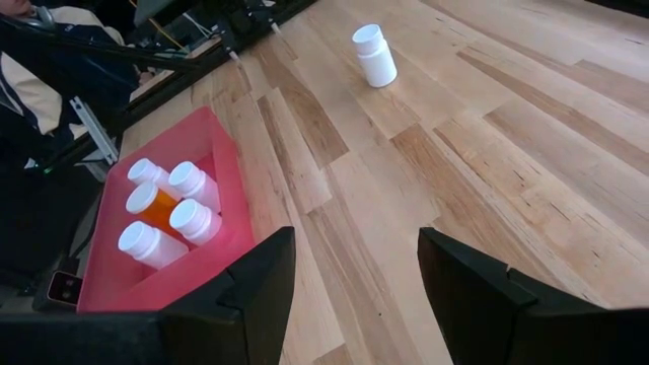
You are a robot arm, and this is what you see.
Depth to point (132, 233), please. Answer: Approximately 36.4cm.
I'd like the distance from the camera to point (82, 224). Answer: Approximately 226.0cm.
What is the depth value of point (71, 199)? Answer: Approximately 226.2cm.
Along the viewing direction, how far away is point (322, 33)? Answer: Approximately 60.1cm.
quick q: point (535, 259) farther from cam than point (270, 157)? Answer: No.
